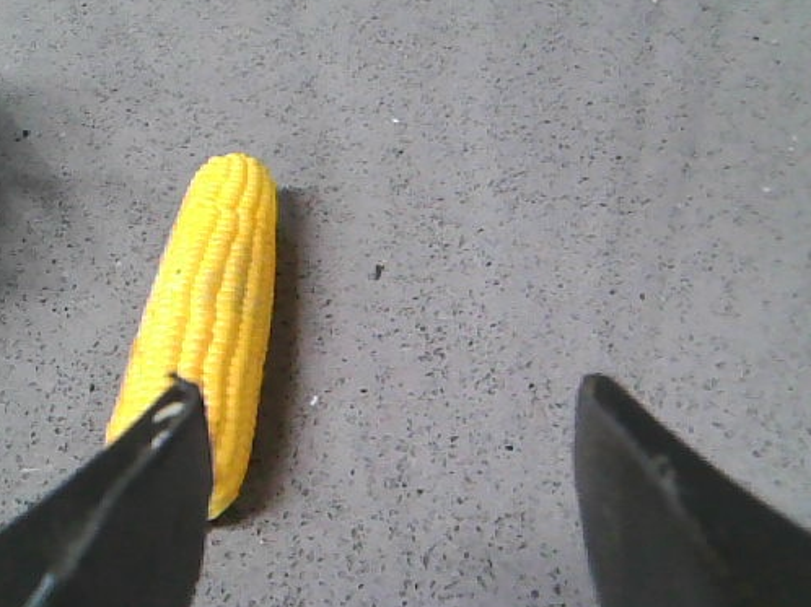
Q: State the distance between the gripper fingertips and the corn.
A: Approx. 0.181 m.
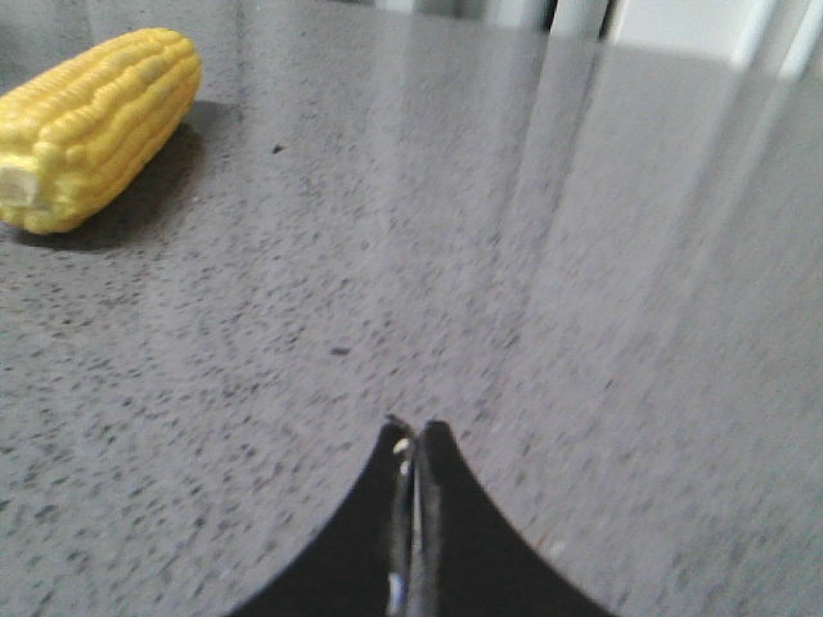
Q: State the distance between the gripper fingertips and the corn.
A: Approx. 0.178 m.
